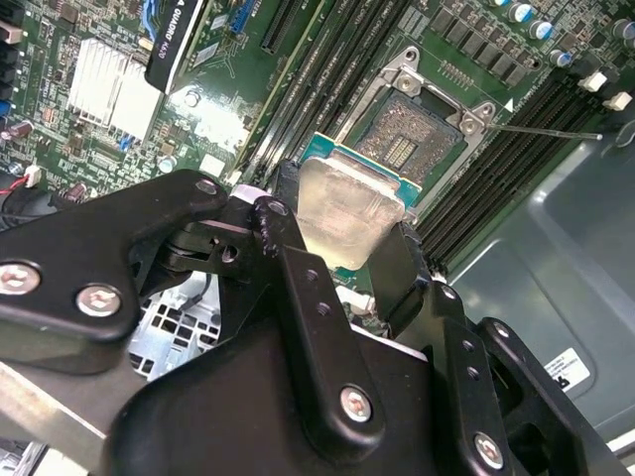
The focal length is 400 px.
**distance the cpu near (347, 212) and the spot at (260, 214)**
4.9 cm

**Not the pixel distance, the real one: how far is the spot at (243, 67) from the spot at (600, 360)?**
22.7 cm

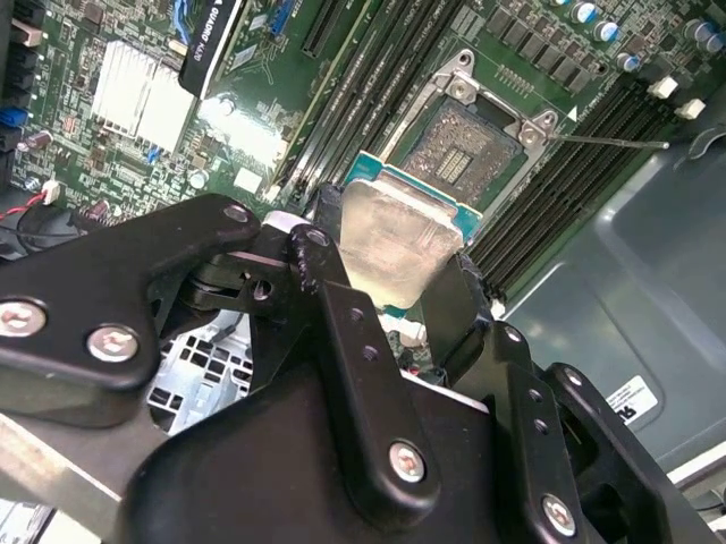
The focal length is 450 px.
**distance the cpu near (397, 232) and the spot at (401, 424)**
8.6 cm

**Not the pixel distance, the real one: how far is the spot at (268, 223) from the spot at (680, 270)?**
19.3 cm

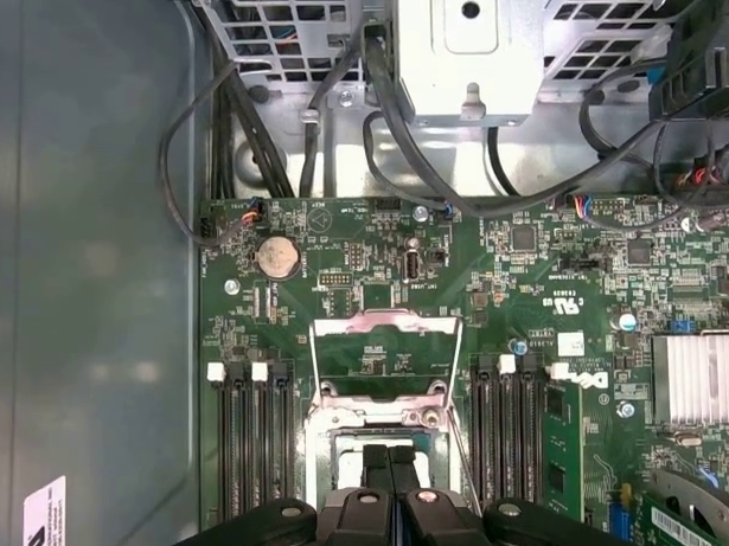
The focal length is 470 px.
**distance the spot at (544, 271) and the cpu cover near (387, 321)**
8.3 cm

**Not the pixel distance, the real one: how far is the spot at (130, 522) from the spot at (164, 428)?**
3.9 cm

